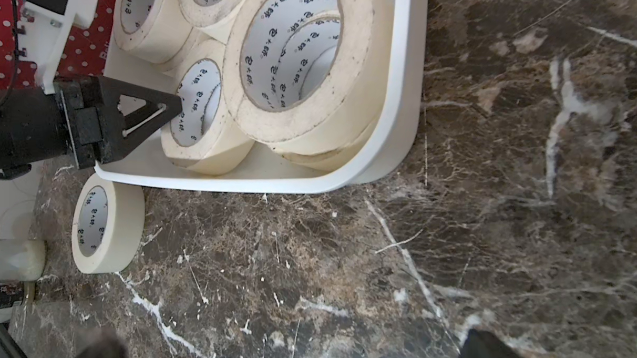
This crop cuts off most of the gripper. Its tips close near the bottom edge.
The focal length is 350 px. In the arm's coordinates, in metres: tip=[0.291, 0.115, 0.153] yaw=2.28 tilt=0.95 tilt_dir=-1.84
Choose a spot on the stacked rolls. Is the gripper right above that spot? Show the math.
Stacked rolls: pixel (353, 1)
Spot straight below the gripper: (448, 303)
Gap right in the picture ≈ -0.012 m
Gap up in the picture ≈ 0.147 m
Picture right, in the arm's axes = (cos(yaw), sin(yaw)) = (cos(2.28), sin(2.28)) = (-0.651, 0.759)
Picture up, in the arm's axes = (-sin(yaw), cos(yaw)) = (-0.759, -0.651)
Move = gap right × picture right + gap up × picture up = -0.012 × (-0.651, 0.759) + 0.147 × (-0.759, -0.651) = (-0.104, -0.105) m
New position = tip + move = (0.291, 0.115) + (-0.104, -0.105) = (0.187, 0.010) m
Length of the move = √((-0.104)² + (-0.105)²) = 0.148 m
Lined up (within 0.02 m)? 0.148 ≥ 0.02, so no
